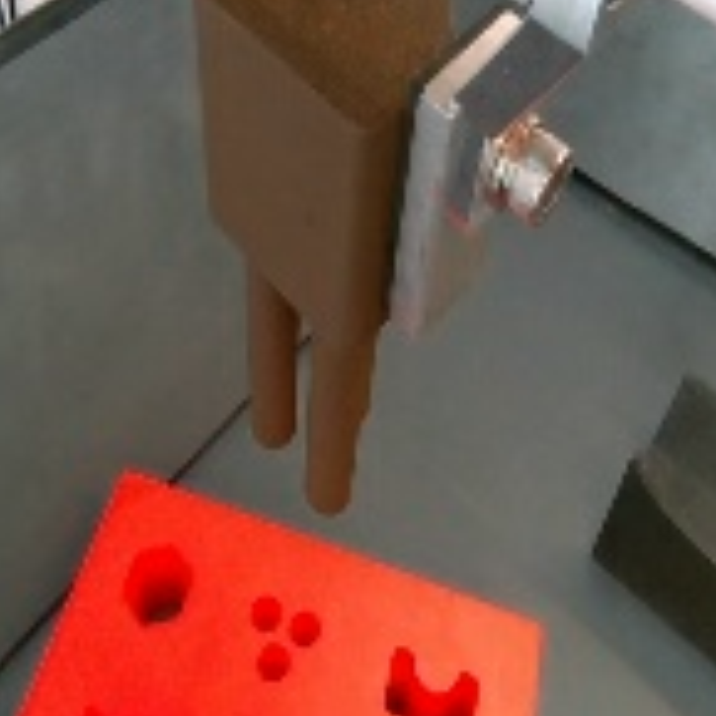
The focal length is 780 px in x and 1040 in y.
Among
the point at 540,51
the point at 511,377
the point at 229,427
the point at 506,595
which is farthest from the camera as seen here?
the point at 511,377

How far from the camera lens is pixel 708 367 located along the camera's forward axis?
0.552m

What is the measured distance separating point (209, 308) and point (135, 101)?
106 mm

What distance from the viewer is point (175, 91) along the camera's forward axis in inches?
18.81

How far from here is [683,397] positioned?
0.500 metres

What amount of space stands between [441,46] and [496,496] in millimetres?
388

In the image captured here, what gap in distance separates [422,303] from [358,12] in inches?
1.41

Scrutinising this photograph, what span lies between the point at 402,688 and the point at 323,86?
322mm

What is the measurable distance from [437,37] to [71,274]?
1.183 ft

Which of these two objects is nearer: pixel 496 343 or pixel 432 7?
pixel 432 7

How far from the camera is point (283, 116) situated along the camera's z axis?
11.8 cm

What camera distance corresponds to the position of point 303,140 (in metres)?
0.117

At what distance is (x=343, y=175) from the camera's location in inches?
4.44

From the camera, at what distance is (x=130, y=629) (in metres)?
0.376

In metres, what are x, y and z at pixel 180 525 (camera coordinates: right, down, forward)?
(-0.095, 0.067, 0.406)

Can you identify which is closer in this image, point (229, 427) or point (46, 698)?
point (46, 698)

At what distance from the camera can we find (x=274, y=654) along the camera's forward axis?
1.243 feet

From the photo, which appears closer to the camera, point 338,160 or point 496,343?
point 338,160

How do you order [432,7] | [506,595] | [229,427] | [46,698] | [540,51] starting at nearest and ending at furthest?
1. [540,51]
2. [432,7]
3. [46,698]
4. [506,595]
5. [229,427]

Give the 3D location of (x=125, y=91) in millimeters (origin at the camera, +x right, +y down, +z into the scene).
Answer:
(-141, -122, 458)

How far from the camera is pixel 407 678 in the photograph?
38.7cm

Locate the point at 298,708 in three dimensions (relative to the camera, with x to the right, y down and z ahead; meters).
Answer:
(-0.028, 0.123, 0.362)

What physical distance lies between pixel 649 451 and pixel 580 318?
95 mm
